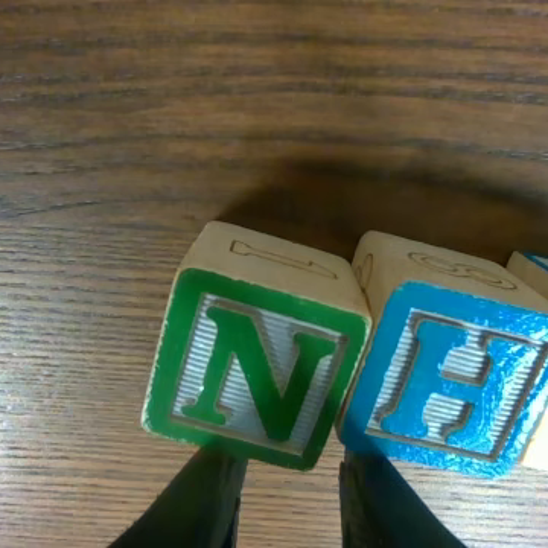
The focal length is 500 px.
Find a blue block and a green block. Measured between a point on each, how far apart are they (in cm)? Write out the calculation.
Blue block: at (469, 352), depth: about 7.3 cm
Green block: at (259, 349), depth: about 7.2 cm
Gap in the image plane: about 3.1 cm
Depth gap = 7.3 - 7.2 = 0.1 cm
Straight-line distance = sqrt(gap in the image plane^2 + depth gap^2) = sqrt(3.1^2 + 0.1^2) = 3.1 cm
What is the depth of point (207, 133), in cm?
9.3
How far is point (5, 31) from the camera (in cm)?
8.8
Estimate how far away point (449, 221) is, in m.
0.099
